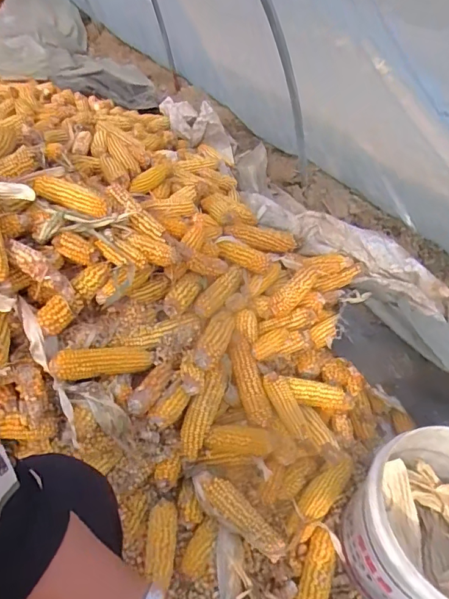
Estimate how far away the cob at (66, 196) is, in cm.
82.9
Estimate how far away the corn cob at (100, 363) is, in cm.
78.3
